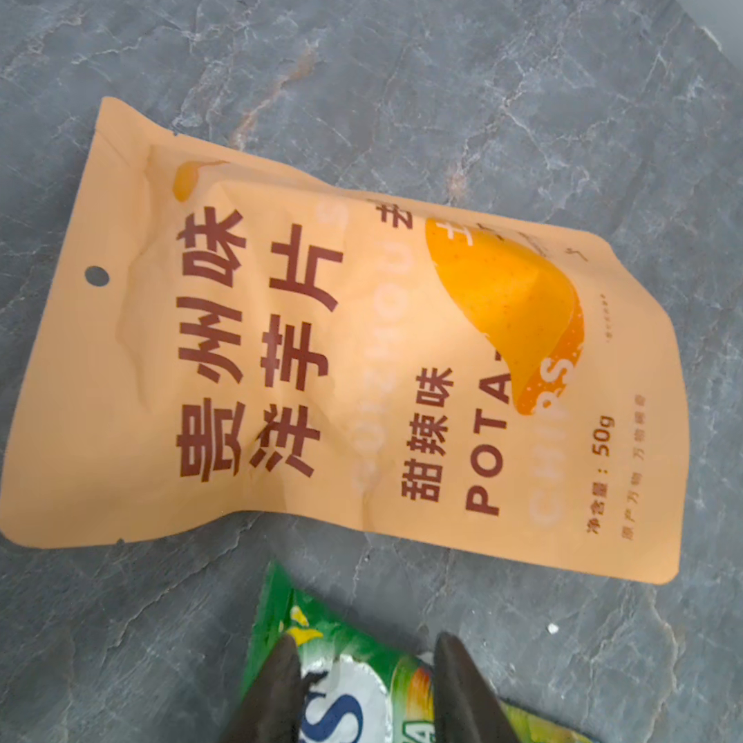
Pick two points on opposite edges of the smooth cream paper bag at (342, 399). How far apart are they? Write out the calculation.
True span: about 23.8 cm
Edge pixels: (43, 315), (684, 496)
Span in the image = sqrt((684 - 43)^2 + (496 - 315)^2) = 666 px
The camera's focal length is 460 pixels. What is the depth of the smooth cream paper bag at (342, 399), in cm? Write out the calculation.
Depth = focal length * true span / span in the image = 460 * 23.8 / 666 = 16.4 cm
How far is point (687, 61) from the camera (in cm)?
32.0
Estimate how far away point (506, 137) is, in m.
0.265
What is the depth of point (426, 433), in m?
0.185
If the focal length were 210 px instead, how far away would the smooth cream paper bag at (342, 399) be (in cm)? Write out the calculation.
Depth = focal length * true span / span in the image = 210 * 23.8 / 666 = 7.5 cm
